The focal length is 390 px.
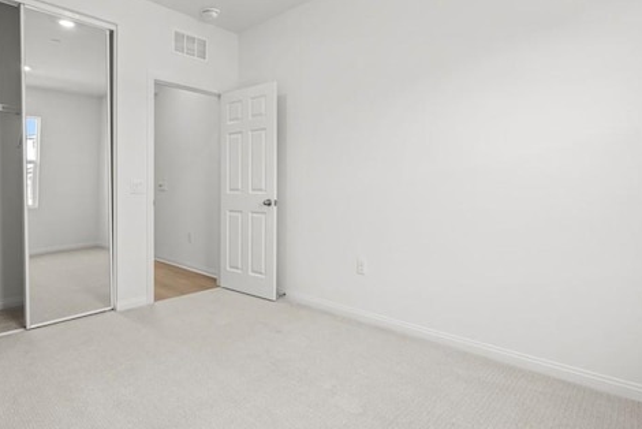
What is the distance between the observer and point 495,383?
2.35m

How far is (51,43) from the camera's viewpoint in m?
2.97

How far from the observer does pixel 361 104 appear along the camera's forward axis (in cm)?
325

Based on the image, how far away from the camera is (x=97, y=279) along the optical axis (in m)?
3.40

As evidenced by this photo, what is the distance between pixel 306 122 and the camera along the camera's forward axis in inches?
144

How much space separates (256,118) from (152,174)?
112 centimetres

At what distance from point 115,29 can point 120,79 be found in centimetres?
44

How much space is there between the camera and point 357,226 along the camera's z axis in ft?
11.0

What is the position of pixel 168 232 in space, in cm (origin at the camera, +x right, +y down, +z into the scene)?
(-216, 25, 548)

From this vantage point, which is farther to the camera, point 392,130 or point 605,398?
point 392,130

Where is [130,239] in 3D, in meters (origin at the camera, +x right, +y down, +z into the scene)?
(-1.73, 0.22, 3.48)

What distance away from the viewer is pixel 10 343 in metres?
2.68

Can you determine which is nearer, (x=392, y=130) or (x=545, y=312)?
(x=545, y=312)

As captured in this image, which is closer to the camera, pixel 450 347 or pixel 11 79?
pixel 450 347

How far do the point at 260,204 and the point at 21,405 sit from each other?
236 cm

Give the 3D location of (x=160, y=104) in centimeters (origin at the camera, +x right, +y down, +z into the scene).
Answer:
(-233, -159, 549)

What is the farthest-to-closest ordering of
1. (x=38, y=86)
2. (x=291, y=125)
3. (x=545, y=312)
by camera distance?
(x=291, y=125) → (x=38, y=86) → (x=545, y=312)

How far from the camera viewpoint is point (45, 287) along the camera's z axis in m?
3.06

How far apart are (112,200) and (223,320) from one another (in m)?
1.43

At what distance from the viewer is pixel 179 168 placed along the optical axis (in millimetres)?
5270

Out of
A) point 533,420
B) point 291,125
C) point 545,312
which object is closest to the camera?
point 533,420

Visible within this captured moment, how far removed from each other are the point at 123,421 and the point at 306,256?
6.96 feet

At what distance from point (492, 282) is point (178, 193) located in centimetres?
414
